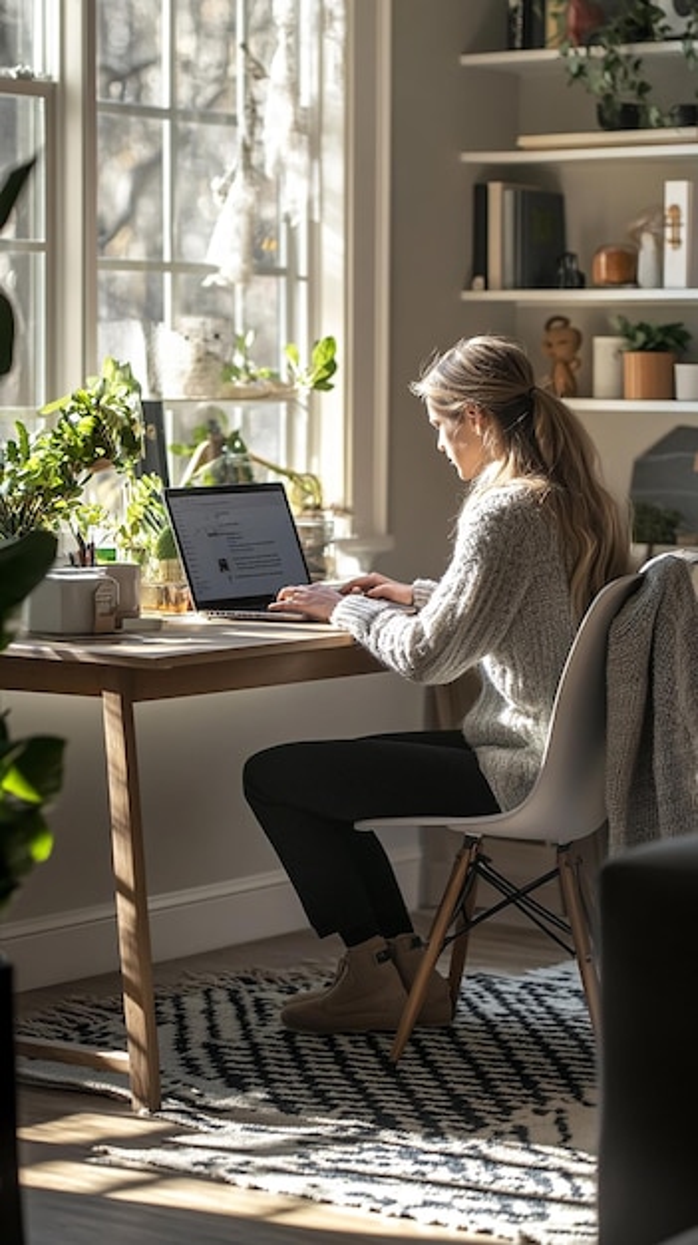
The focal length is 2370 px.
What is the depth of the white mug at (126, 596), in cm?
412.1
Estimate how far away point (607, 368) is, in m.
5.363
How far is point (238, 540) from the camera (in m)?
4.430
